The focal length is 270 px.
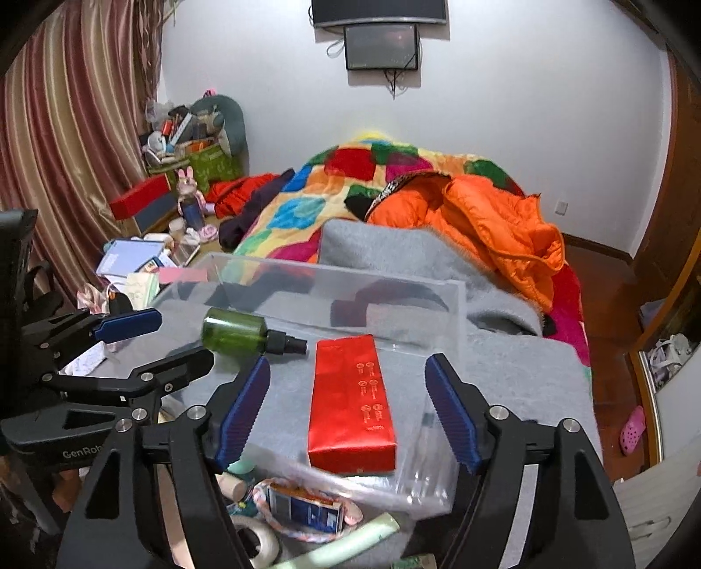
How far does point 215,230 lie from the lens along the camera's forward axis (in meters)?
0.981

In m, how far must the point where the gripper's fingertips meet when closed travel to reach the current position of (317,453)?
0.070

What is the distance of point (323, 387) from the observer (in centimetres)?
20.3

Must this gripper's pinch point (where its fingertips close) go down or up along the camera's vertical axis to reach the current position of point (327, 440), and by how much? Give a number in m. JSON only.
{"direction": "down", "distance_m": 0.059}

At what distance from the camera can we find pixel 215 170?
1.482 m

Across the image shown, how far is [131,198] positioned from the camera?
83.2cm

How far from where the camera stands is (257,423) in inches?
7.58

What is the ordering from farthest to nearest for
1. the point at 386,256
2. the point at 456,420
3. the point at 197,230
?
the point at 197,230
the point at 386,256
the point at 456,420

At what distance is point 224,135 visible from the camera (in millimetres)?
1451

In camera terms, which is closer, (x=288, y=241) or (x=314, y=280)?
(x=314, y=280)

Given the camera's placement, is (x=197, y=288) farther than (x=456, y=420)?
Yes

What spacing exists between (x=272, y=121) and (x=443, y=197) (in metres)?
1.565

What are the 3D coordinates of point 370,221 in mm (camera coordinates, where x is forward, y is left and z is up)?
(491, -47, 128)

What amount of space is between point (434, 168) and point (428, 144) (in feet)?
2.951

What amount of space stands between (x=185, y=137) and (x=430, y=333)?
193.8cm

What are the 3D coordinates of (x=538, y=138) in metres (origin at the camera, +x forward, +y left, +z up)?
(1.123, -1.158, 0.918)

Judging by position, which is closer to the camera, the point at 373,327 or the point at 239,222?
the point at 373,327

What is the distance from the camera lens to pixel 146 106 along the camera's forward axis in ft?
4.042

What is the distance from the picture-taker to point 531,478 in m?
0.129

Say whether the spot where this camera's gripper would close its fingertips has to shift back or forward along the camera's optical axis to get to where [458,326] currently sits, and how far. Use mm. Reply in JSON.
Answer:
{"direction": "forward", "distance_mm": 35}

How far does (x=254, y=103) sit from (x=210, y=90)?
1.348ft

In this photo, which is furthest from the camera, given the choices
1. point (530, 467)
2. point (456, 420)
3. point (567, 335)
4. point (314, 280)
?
point (567, 335)

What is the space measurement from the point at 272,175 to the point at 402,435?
119.3 centimetres

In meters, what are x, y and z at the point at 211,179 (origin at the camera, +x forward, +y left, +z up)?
(1.248, 0.721, 0.600)

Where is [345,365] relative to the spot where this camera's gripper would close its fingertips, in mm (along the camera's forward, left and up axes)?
(96, 2, -27)

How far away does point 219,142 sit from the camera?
148.0 centimetres

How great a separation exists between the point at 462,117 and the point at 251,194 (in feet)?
4.092
